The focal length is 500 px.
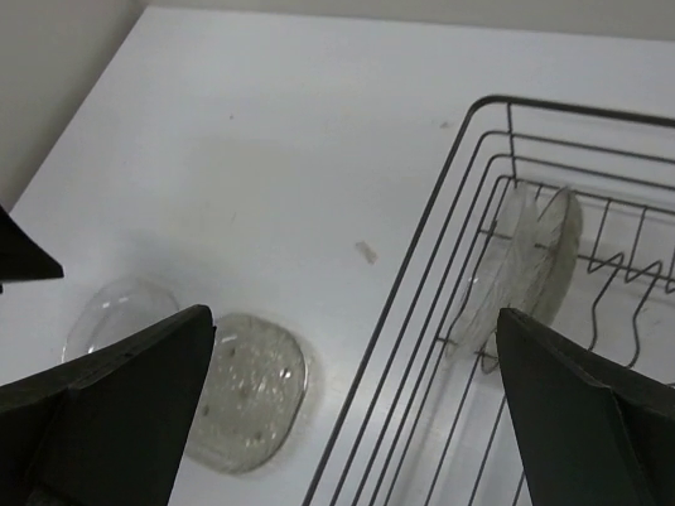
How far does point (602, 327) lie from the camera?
0.395 metres

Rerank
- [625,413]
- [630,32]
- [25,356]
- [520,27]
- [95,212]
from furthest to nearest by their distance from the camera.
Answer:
[95,212]
[25,356]
[520,27]
[630,32]
[625,413]

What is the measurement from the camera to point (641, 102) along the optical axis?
1.525ft

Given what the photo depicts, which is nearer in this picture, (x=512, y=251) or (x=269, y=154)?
(x=512, y=251)

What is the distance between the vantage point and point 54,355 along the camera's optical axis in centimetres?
59.7

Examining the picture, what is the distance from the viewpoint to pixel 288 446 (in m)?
0.457

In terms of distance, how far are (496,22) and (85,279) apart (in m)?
0.582

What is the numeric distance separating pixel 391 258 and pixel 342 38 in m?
0.325

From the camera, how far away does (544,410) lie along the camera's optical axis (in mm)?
105

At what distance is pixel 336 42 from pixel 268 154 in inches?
7.06

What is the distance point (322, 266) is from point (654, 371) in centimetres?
31.4

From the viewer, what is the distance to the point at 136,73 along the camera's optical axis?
0.769m

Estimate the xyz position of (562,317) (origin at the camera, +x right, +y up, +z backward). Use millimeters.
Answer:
(192, -55, -410)

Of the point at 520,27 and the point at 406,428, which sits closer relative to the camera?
the point at 406,428

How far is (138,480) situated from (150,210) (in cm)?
57.7

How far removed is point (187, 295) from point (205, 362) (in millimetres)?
438

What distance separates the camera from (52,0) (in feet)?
2.415

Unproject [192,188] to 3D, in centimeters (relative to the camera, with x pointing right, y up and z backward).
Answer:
(-18.0, 8.0, -63.0)

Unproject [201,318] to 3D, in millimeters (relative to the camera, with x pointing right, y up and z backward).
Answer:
(-38, -18, -141)

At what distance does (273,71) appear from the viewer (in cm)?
66.6

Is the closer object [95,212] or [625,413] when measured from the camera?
[625,413]

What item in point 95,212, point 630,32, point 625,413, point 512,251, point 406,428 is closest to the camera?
point 625,413

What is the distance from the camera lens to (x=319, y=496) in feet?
1.405
